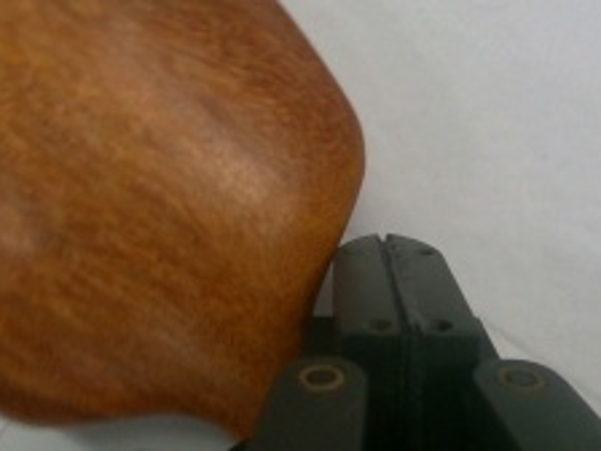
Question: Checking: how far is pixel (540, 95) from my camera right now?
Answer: Roughly 12.7 centimeters from the viewpoint.

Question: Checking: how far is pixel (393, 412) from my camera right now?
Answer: Roughly 7.4 centimeters from the viewpoint.

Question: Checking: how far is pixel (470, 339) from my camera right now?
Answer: Roughly 7.3 centimeters from the viewpoint.

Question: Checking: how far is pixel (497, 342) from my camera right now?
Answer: Roughly 11.8 centimeters from the viewpoint.

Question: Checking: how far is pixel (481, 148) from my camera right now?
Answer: Roughly 12.6 centimeters from the viewpoint.

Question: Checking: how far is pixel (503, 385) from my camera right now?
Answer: Roughly 6.8 centimeters from the viewpoint.

